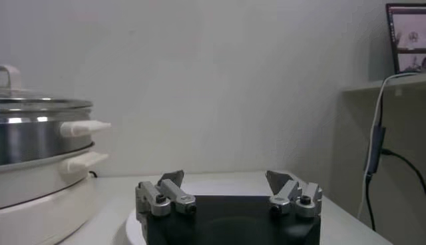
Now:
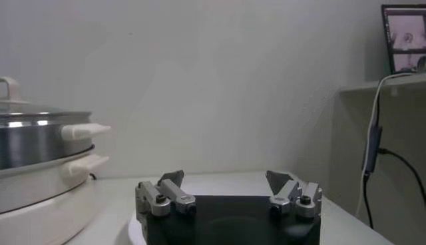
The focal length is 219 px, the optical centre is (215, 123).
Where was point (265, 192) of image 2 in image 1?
[265, 192]
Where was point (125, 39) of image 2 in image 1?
[126, 37]
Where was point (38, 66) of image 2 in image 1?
[39, 63]
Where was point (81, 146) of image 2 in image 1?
[80, 143]
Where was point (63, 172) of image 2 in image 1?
[61, 169]
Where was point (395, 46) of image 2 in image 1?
[399, 46]
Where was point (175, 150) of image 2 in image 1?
[175, 149]
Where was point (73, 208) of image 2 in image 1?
[71, 205]
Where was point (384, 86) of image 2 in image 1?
[387, 86]
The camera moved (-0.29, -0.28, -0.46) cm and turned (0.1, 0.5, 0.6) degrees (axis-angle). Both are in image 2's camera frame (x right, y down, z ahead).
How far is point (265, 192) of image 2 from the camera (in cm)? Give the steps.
Match in image 1: (265, 192)
Lens distortion: small
Corrected for the turn = (265, 192) rotated by (-0.1, -0.5, -0.6) degrees = (264, 192)
Shift in x = 264 − 265 = -1 px, too small to triangulate
Depth ≈ 56.2 cm
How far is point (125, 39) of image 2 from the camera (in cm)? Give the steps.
Match in image 1: (126, 37)
Lens distortion: small
Corrected for the turn = (126, 37) rotated by (-0.1, -0.5, -0.6) degrees = (123, 38)
Shift in x = 123 − 125 = -2 px, too small to triangulate
Depth ≈ 67.7 cm
